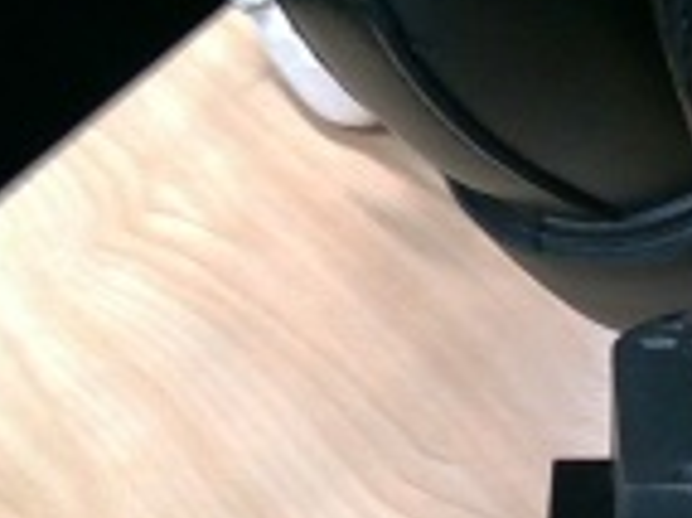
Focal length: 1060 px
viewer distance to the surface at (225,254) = 43.0 cm
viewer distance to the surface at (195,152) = 48.9 cm
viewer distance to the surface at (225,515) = 34.1 cm
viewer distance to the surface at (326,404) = 34.8 cm
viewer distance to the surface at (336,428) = 33.9 cm
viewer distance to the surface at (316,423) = 34.5 cm
